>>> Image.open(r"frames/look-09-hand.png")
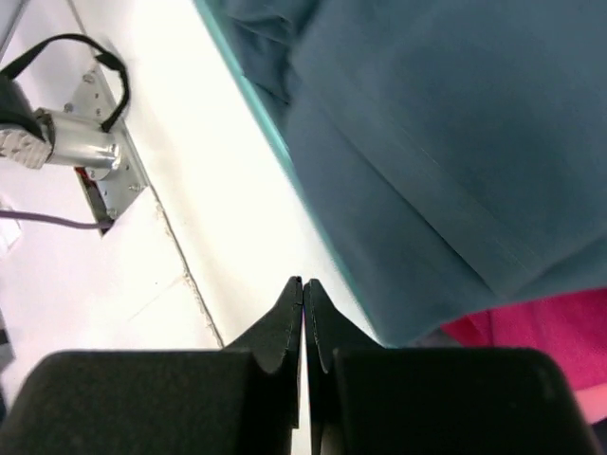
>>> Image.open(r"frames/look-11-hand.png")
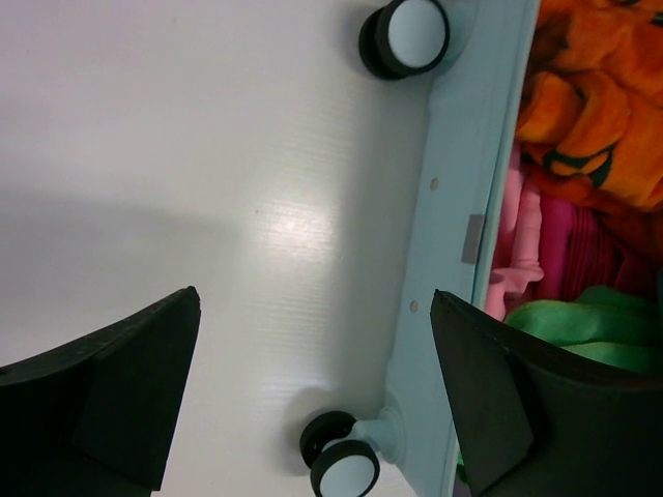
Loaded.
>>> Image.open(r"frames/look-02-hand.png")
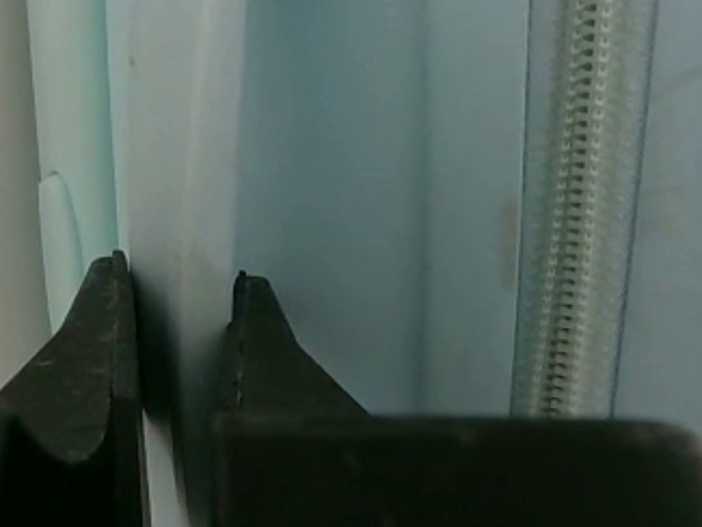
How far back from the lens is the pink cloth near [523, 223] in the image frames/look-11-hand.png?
0.321 m
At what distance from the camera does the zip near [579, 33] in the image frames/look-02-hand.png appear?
0.140 m
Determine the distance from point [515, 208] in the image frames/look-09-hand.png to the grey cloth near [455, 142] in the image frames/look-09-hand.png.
0.038 m
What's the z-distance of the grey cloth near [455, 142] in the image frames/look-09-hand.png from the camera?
0.165 m
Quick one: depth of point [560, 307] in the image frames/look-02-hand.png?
0.158 m
